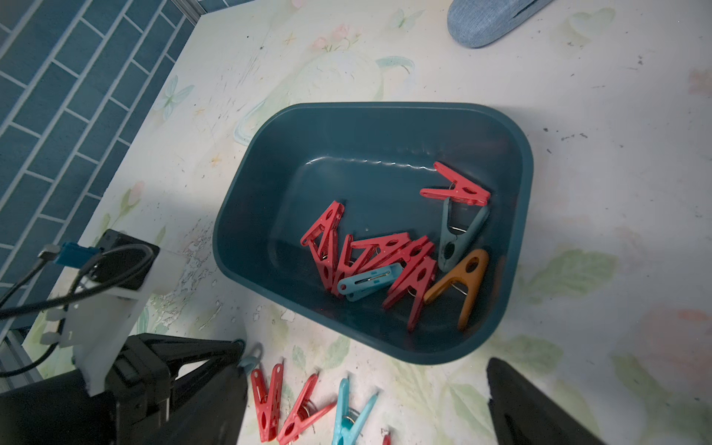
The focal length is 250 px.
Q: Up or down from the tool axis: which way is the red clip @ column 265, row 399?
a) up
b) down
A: b
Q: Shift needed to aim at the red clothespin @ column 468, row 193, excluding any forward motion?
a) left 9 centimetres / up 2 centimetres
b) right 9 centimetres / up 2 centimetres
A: b
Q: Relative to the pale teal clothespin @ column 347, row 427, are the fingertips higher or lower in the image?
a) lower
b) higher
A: b
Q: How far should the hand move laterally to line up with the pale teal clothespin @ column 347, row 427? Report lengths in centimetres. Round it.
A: Left 1 centimetre.
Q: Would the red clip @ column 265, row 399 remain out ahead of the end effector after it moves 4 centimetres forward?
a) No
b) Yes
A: b
